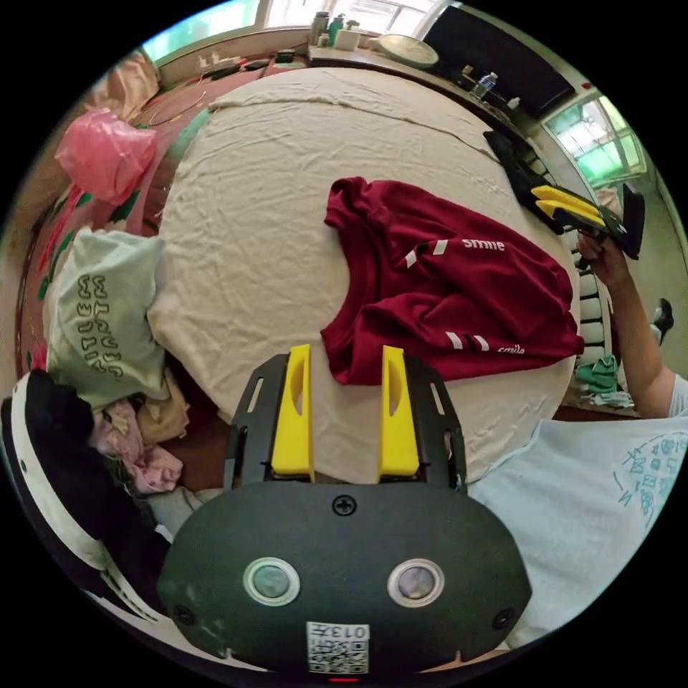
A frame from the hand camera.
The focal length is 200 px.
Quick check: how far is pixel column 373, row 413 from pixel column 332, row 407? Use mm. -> ~54 millimetres
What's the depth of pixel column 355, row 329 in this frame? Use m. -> ~0.228 metres
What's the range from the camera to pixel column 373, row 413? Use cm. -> ~24.9 centimetres
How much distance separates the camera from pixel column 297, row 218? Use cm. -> ~23.1 centimetres
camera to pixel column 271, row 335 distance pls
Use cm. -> ~22.4 centimetres
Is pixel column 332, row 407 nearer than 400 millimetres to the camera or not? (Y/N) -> Y
